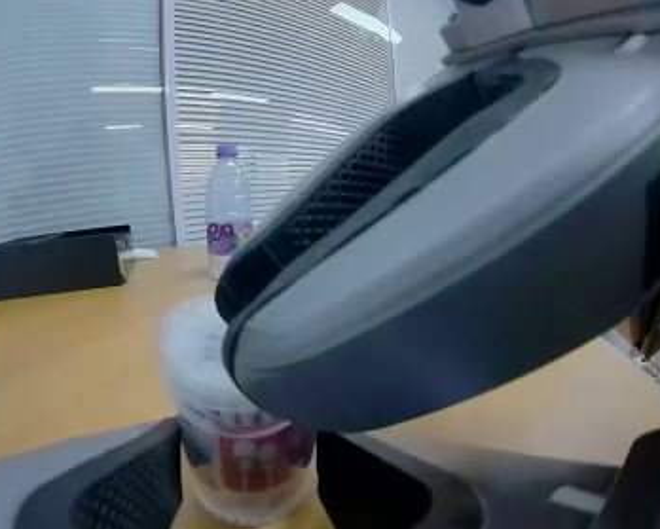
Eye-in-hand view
Input: What's the 3D distance the point at pixel (245, 461) to the spot at (219, 236), in millimetres? Roughly is fine.
Output: approximately 364 millimetres
Input: Tell me the distance from the viewpoint to the point at pixel (245, 461). (Unit: millimetres) Roughly is fine.
Output: approximately 54 millimetres
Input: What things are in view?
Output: A plastic bottle with a purple cap, a clear plastic container with a colourful label, a black box-like object, a table, window blinds and large grey gripper parts are in view.
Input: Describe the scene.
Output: A robot gripper with grey fingers and dark textured pads is near a clear container on a light wooden table. A plastic bottle with a purple cap and a black box-like object sit farther back. Behind the table are glass panels with horizontal blinds.
Input: Does the spot at (179, 224) sit beyond the 1300 millimetres mark from the camera? Answer yes or no.
Output: no
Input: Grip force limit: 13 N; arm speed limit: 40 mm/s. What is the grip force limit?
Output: The grip force limit is 13 N.
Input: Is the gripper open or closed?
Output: The gripper is open, with its fingers apart around the container.
